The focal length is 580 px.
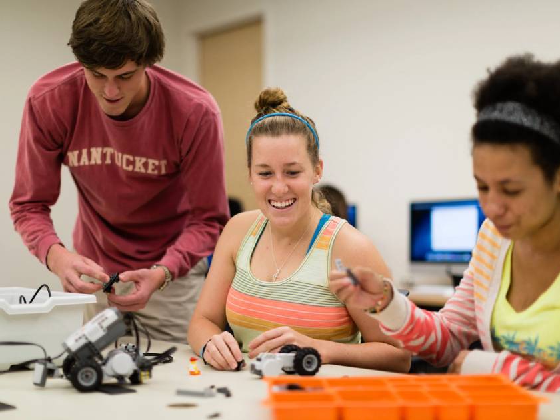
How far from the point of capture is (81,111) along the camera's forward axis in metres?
1.92

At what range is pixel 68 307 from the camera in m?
1.43

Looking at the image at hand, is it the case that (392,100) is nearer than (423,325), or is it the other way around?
(423,325)

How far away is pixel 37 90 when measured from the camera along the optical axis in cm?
193

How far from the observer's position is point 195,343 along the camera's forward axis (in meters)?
1.60

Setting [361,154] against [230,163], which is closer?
[361,154]

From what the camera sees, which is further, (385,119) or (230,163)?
(230,163)

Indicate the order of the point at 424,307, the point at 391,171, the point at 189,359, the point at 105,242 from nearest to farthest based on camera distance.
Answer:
the point at 189,359 → the point at 105,242 → the point at 424,307 → the point at 391,171

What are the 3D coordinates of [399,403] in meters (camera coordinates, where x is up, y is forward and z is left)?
(-0.28, 0.86, -0.17)

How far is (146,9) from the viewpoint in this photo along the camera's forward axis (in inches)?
67.9

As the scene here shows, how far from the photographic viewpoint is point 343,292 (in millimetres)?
1199

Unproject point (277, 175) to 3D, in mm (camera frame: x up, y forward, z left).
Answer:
(95, 1615, 7)

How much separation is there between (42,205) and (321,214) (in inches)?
38.8

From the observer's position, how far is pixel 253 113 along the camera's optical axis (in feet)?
5.97

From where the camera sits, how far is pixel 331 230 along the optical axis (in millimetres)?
1618

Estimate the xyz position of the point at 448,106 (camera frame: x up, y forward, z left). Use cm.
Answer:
(66, 372, -107)

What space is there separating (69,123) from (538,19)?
2.80 metres

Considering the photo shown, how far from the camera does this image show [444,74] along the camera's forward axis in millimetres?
3740

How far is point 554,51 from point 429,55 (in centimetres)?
74

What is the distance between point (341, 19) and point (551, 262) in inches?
131

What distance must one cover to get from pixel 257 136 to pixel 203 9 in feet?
12.0

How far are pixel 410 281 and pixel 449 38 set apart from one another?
156 centimetres

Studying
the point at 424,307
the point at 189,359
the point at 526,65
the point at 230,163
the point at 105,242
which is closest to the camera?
the point at 526,65
